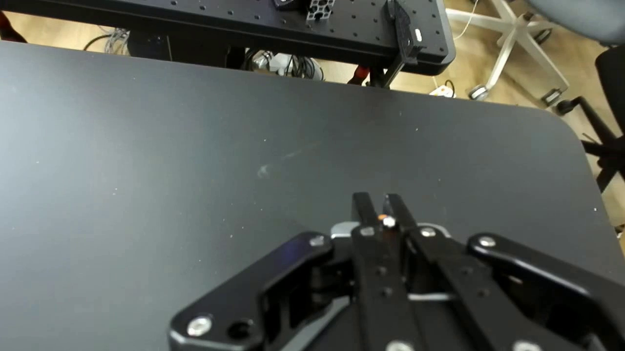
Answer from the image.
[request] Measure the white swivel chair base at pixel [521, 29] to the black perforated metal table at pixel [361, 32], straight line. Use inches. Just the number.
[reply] 59
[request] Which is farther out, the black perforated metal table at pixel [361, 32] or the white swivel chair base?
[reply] white swivel chair base
